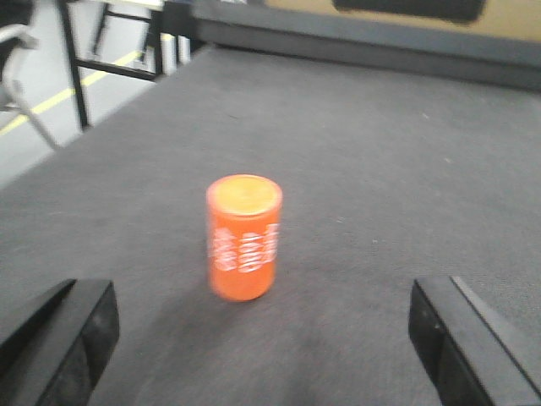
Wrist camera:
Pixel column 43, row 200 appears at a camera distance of 15 in.
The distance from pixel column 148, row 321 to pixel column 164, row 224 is 4 in.
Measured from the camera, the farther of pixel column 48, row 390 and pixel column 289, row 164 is pixel column 289, row 164.
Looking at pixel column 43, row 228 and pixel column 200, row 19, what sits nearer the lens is pixel column 43, row 228.
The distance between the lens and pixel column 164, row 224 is 14 in.
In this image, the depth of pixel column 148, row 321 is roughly 11 in.
